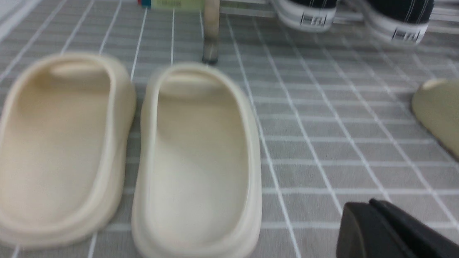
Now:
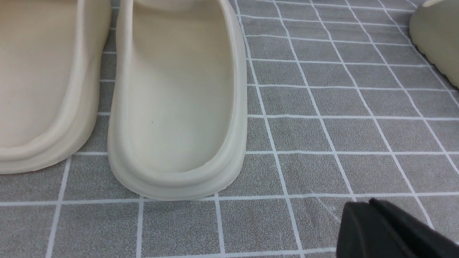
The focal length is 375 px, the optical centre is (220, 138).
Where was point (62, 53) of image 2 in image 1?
[93, 138]
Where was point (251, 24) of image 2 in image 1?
[262, 106]
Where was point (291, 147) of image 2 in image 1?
[305, 220]
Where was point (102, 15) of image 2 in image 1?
[130, 103]
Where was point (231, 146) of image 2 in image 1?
[246, 220]
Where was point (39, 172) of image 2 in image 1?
[68, 247]
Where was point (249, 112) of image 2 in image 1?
[263, 188]
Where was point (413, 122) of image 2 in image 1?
[422, 195]
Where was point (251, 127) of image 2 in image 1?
[266, 202]
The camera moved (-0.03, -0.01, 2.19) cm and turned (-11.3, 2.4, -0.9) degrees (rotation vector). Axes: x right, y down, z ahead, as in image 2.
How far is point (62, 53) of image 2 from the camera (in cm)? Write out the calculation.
Match in image 1: (93, 138)
Lens distortion: small
With the camera's turn undone = (93, 138) rotated by (11.3, -2.4, 0.9) degrees = (73, 60)
Disparity in x = 73 − 62 = 11 px
Pixels from centre = 73 − 220 = -147 px
Depth = (focal length × move right − pixels from centre × move ahead) / disparity = (375 × (-0.03) − (-147) × 2.19) / 11 = (-11.25 − (-321.93)) / 11 = 310.68 / 11 = 28.2 cm
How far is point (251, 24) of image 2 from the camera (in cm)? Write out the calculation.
Match in image 1: (262, 106)
Lens distortion: small
With the camera's turn undone = (262, 106) rotated by (11.3, -2.4, 0.9) degrees = (248, 30)
Disparity in y = 30 − 24 = 6 px, too small to triangulate
Depth by eye ≈ 39.9 cm
